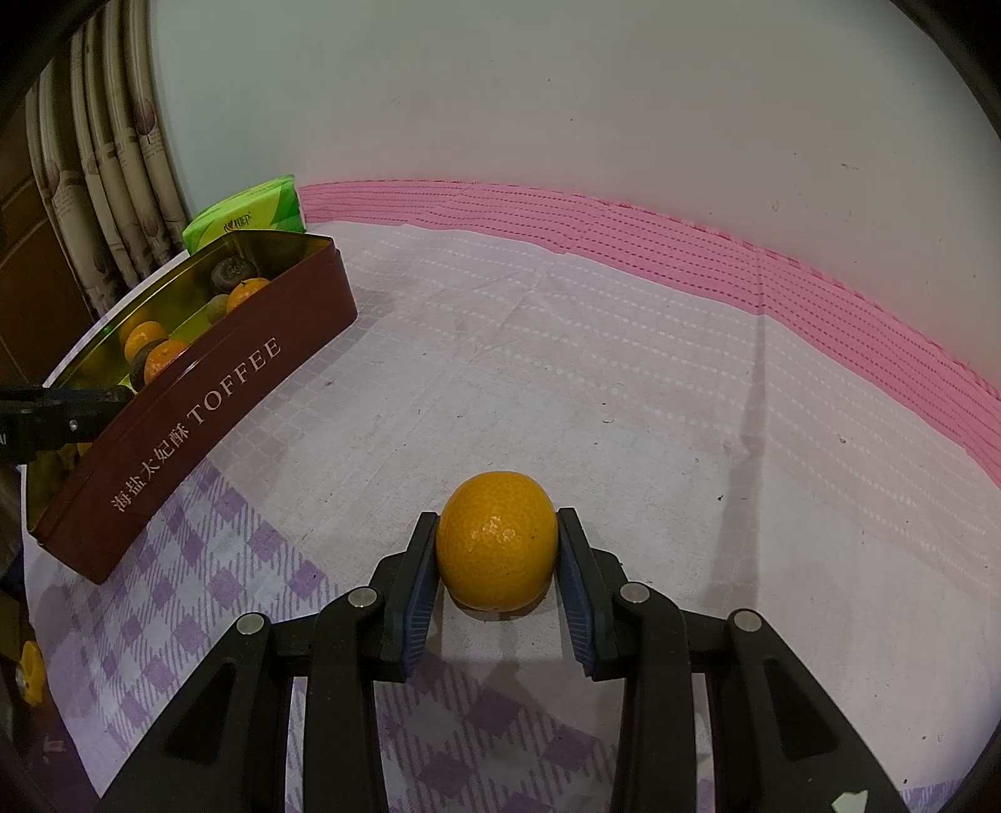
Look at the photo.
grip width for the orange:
1.3 in
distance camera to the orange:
3.7 in
